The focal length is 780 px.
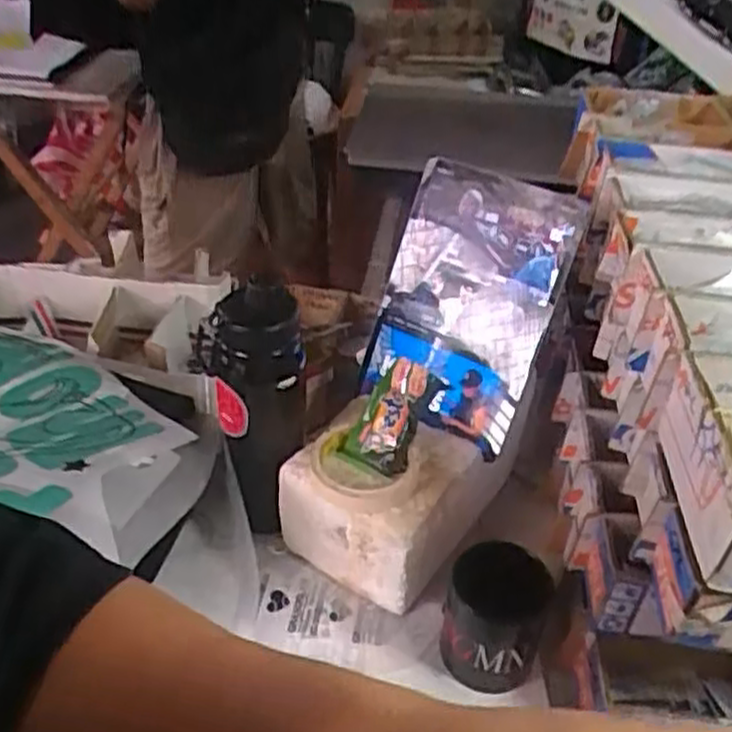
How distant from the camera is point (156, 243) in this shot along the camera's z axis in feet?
5.493

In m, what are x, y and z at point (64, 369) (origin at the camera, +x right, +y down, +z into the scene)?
(-0.297, 0.003, 0.771)

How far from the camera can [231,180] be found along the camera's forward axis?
175.3 centimetres

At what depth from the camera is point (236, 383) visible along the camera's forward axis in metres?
0.675

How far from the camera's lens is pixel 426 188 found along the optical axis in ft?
2.639

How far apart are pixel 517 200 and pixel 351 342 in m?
0.383

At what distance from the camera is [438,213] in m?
0.792

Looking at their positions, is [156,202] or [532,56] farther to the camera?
[532,56]

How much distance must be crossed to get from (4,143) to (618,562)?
71.90 inches

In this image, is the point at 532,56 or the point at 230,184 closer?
the point at 230,184

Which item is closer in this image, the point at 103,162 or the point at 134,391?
the point at 134,391

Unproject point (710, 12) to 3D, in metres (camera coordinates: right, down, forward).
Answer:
(0.570, -0.585, 1.295)

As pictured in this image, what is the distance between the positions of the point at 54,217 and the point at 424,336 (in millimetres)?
1580

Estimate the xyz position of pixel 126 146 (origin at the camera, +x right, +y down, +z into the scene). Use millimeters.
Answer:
(-740, -678, 2415)

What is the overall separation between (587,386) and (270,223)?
1.245 metres

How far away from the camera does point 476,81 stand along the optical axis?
100.11 inches

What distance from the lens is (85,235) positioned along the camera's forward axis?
2.143 metres

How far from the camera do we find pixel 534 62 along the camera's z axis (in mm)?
2602

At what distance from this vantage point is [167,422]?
69.6cm

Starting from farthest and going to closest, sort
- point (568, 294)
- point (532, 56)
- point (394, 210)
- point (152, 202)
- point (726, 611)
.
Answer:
point (532, 56) > point (152, 202) > point (394, 210) > point (568, 294) > point (726, 611)

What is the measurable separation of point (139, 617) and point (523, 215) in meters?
0.543

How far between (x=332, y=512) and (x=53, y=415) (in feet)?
0.869

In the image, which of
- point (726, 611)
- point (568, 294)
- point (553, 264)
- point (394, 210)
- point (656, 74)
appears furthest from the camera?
point (656, 74)
